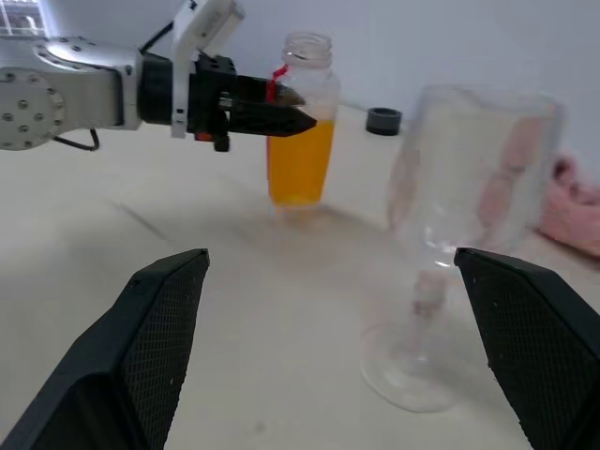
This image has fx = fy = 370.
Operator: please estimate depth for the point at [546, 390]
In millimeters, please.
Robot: 68 millimeters
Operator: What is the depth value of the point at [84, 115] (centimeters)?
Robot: 26.9 centimeters
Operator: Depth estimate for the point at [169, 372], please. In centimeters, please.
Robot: 7.3 centimeters
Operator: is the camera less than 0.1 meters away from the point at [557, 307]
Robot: yes
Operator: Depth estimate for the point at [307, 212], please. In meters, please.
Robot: 0.404 meters
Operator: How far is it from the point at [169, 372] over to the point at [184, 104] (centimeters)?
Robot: 25.3 centimeters
